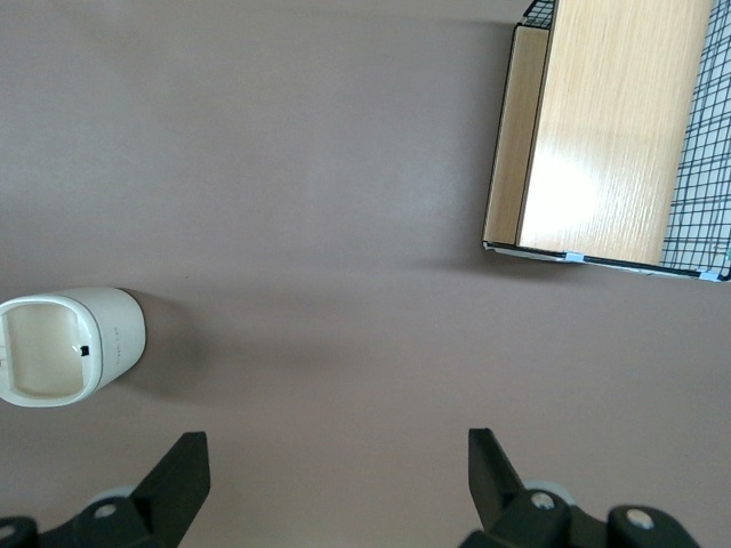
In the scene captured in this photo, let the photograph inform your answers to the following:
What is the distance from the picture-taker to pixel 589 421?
0.649 metres

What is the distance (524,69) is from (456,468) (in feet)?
1.880

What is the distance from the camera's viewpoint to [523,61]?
1.892ft

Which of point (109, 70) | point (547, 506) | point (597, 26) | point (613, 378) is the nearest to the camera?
point (547, 506)

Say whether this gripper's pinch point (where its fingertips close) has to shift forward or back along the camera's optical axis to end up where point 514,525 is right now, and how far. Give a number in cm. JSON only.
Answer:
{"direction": "back", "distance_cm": 6.9}

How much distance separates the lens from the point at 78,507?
661 millimetres

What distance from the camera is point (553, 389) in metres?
0.643

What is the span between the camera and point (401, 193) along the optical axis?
61.2 cm

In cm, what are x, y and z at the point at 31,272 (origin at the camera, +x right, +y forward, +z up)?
(-48.3, 62.1, 0.4)

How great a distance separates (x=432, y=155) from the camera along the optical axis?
60.6 cm

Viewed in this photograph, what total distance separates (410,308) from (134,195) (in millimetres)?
419

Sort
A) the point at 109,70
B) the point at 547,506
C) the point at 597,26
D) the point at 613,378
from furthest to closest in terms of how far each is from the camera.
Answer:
the point at 613,378
the point at 109,70
the point at 597,26
the point at 547,506

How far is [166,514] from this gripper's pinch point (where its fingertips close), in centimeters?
6.2

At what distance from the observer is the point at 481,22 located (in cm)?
58.8

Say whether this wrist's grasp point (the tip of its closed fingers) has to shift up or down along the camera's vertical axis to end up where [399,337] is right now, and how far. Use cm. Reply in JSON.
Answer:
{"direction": "down", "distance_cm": 3.7}

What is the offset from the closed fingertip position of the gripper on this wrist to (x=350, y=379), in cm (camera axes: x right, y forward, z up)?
(-2.0, 48.5, -9.9)

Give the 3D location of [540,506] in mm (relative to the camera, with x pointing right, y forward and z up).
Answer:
(36, 92, -49)

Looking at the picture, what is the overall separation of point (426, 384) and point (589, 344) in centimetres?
24.4

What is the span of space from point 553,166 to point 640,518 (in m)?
0.425

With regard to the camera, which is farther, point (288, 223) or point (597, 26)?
point (288, 223)

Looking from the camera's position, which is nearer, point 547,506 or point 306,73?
point 547,506

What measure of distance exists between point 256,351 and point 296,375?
0.221ft

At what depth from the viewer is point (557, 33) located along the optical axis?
44.2 centimetres

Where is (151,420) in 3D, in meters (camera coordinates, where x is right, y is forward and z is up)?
(-0.324, 0.646, -0.216)

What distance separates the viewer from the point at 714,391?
2.117 ft

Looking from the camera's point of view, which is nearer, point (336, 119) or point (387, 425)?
point (336, 119)

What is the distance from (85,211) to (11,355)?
211 mm
